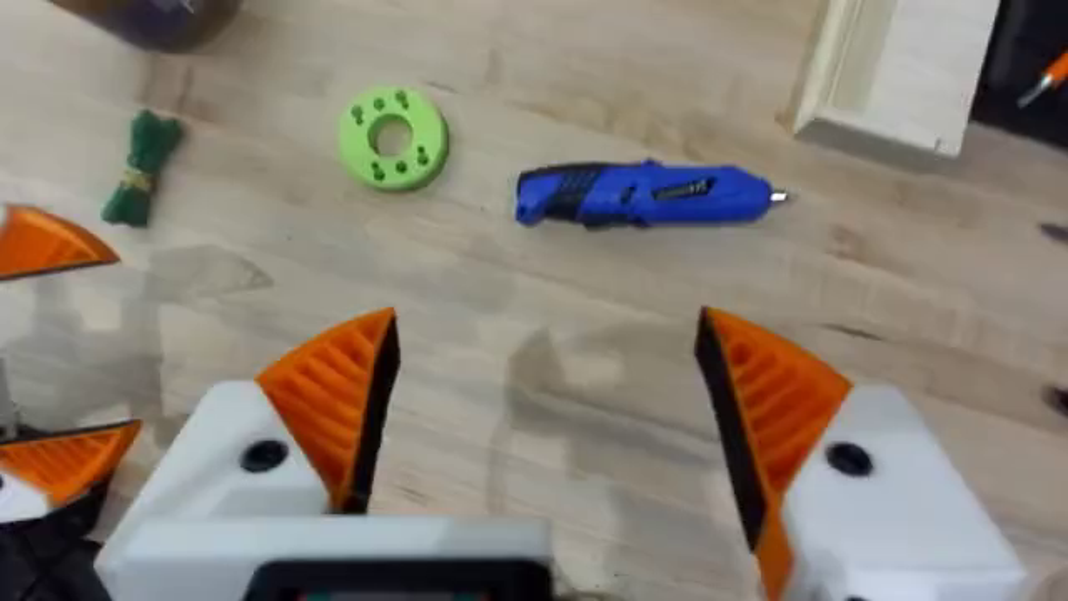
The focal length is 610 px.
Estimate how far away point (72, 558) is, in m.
0.501
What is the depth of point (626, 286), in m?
0.512
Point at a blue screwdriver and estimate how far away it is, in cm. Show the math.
Pixel: (643, 191)
Edge pixels: (516, 196), (772, 190)
Apparent size = √((772 - 516)² + (196 - 190)²) = 256 px
Real size ≈ 20.1 cm
Depth = focal length · real size / apparent size = 610 · 20.1 / 256 = 47.9 cm
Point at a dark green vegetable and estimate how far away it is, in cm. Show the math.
Pixel: (141, 164)
Edge pixels: (125, 224), (160, 116)
Apparent size = √((160 - 125)² + (224 - 116)²) = 114 px
Real size ≈ 9.5 cm
Depth = focal length · real size / apparent size = 610 · 9.5 / 114 = 50.8 cm
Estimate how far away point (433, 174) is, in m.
0.512
